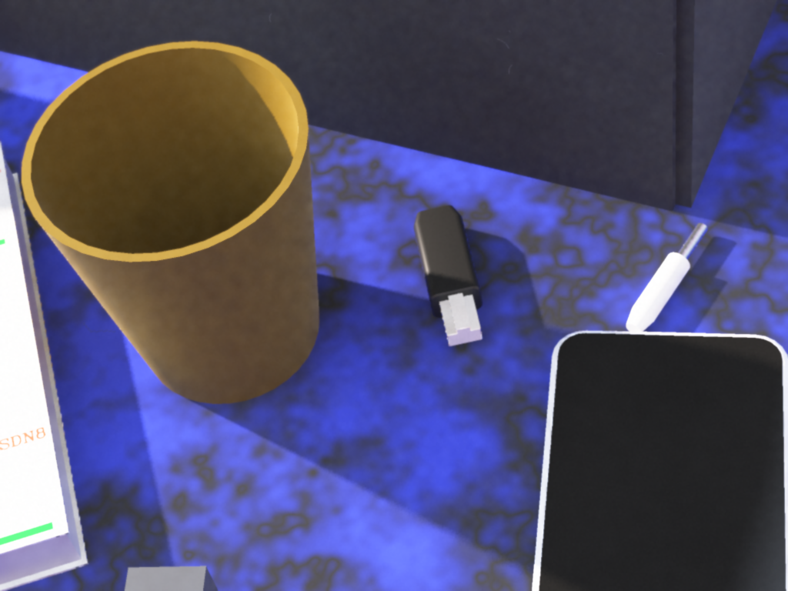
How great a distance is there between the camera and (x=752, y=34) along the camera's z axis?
610mm

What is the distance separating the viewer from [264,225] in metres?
0.484

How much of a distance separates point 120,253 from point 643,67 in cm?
18.2

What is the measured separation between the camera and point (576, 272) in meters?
0.573

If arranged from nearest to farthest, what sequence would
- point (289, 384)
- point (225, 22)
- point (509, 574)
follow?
point (509, 574)
point (289, 384)
point (225, 22)

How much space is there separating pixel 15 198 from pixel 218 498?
162mm

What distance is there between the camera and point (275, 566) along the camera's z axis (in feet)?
1.706

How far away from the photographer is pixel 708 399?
1.724 ft

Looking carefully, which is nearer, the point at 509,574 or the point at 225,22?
the point at 509,574

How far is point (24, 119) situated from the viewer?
657 millimetres

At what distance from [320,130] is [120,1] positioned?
9.1 cm

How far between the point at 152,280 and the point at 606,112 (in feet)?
0.563

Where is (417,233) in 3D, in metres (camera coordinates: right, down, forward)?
(0.008, -0.022, 0.577)

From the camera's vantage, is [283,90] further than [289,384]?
No

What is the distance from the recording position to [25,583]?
52.8cm

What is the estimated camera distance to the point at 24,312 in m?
0.568

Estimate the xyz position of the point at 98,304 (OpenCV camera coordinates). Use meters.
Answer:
(-0.108, 0.003, 0.594)
